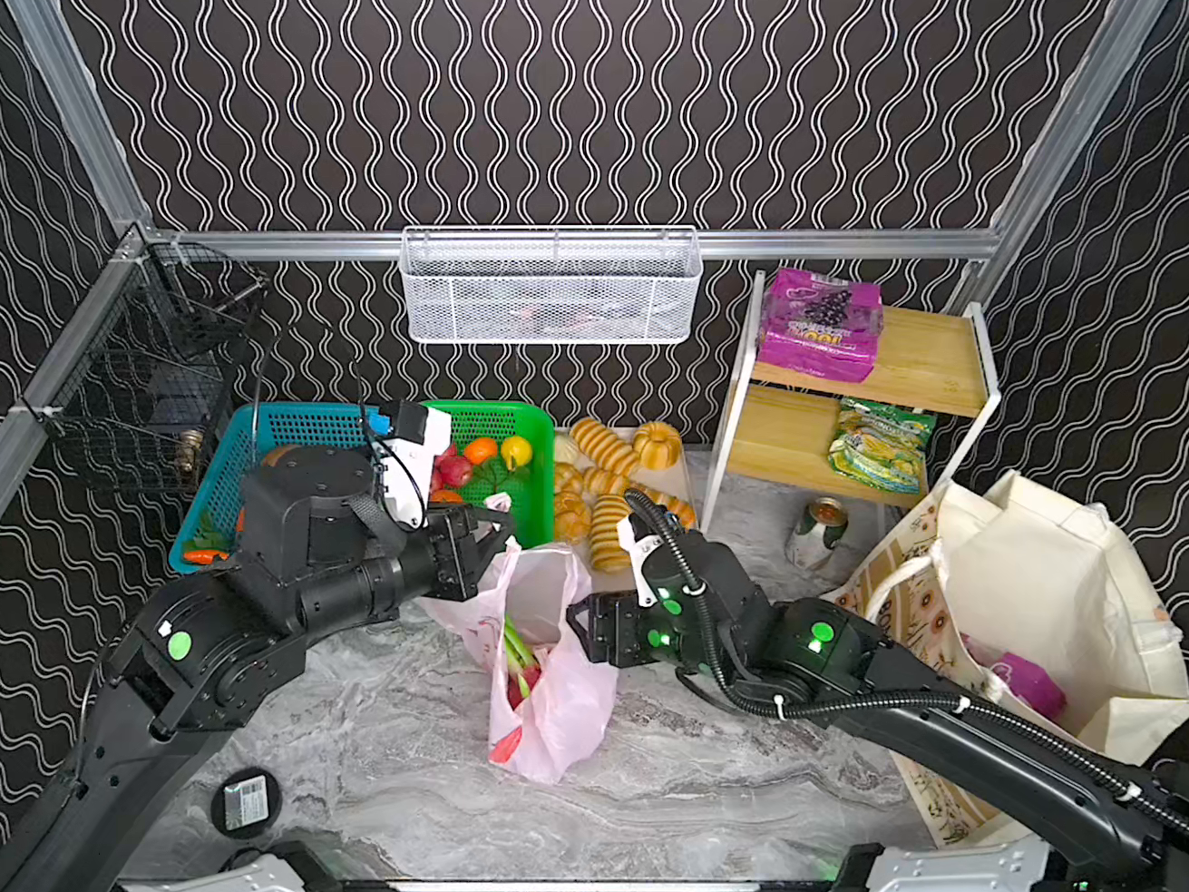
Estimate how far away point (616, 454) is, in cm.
116.4
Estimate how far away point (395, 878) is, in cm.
79.6
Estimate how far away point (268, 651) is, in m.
0.38
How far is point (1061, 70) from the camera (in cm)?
80.0
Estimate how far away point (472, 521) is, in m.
0.48
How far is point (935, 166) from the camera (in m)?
0.89
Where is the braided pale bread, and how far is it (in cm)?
(570, 481), 113.1 cm
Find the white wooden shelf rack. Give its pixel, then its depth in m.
(936, 363), 0.871 m
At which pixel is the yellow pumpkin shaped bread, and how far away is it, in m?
(657, 446), 1.181 m
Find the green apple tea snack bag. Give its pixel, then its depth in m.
(882, 446), 0.974 m
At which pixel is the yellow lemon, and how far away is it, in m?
(515, 451), 1.159 m
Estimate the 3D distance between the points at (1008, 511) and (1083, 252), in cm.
34.8
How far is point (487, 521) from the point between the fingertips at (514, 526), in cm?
3.9
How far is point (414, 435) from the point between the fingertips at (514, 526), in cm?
12.2
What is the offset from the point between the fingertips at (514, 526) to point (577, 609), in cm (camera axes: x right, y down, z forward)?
5.9, 8.2, 9.4
